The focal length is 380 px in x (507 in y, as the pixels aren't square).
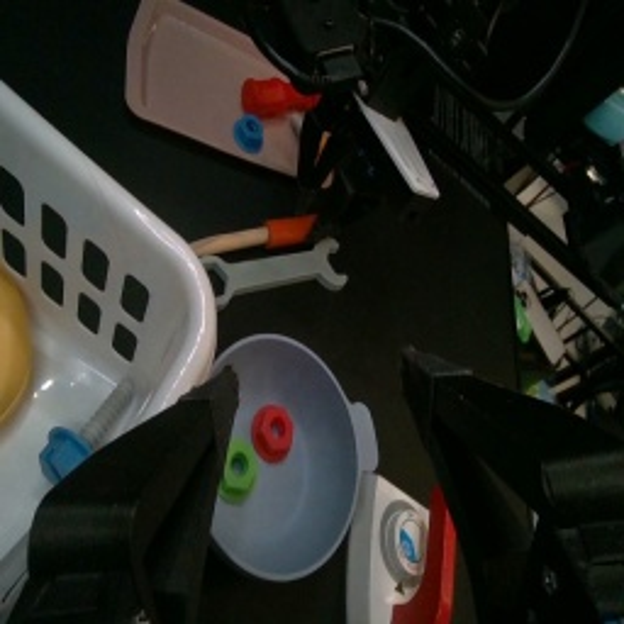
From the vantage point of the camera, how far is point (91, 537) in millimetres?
69

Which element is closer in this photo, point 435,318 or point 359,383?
point 359,383

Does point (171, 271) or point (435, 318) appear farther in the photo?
point (435, 318)

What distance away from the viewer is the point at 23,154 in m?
0.19

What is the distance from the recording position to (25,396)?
23.0 centimetres

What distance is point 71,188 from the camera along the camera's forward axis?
0.19m

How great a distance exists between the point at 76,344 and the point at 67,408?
0.105 feet

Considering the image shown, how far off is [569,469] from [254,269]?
0.29 metres

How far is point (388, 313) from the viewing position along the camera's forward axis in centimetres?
40.7

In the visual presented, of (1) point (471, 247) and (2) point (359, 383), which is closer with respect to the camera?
(2) point (359, 383)

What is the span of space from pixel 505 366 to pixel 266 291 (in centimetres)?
31.3

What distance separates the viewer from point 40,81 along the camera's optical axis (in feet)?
1.02

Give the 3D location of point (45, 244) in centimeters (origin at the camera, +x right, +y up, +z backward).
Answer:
(-15.5, 3.0, -21.9)

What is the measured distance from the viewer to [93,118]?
1.055 feet

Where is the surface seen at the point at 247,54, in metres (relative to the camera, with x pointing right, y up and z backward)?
(-0.076, 0.224, -0.435)

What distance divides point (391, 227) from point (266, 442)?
267 millimetres

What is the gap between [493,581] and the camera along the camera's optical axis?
9.9cm
